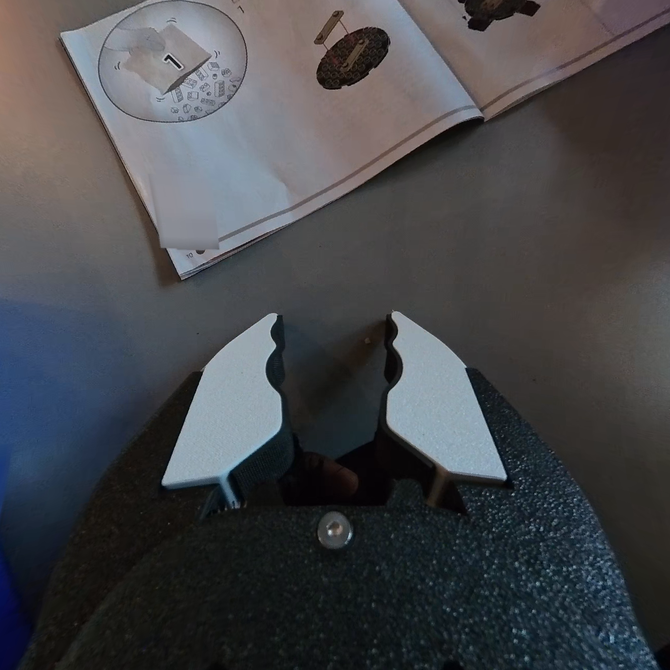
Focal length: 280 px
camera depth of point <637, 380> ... 0.140 m
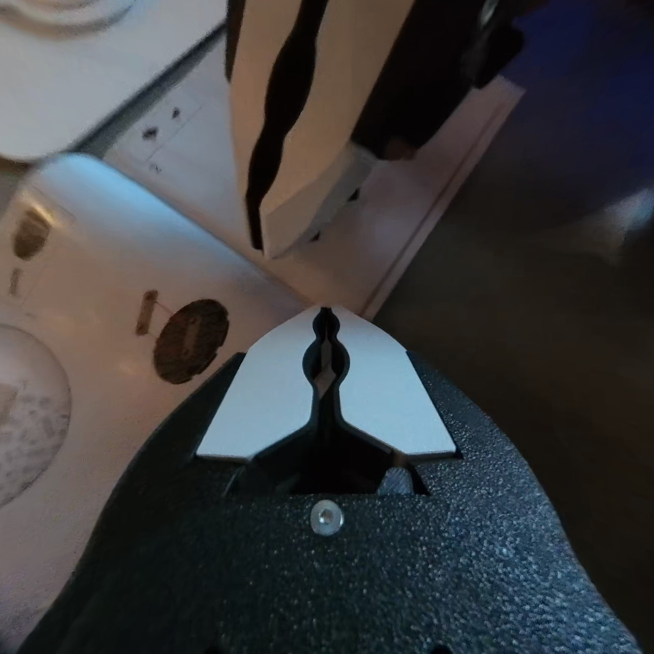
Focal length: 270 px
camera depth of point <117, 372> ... 0.135 m
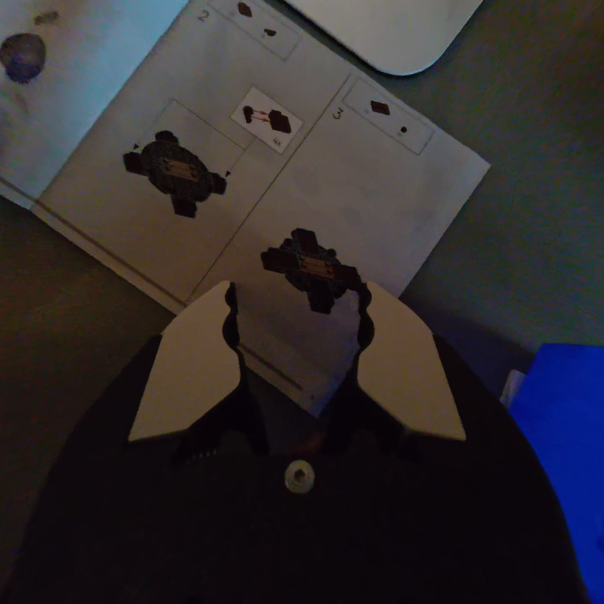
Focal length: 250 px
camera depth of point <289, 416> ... 0.141 m
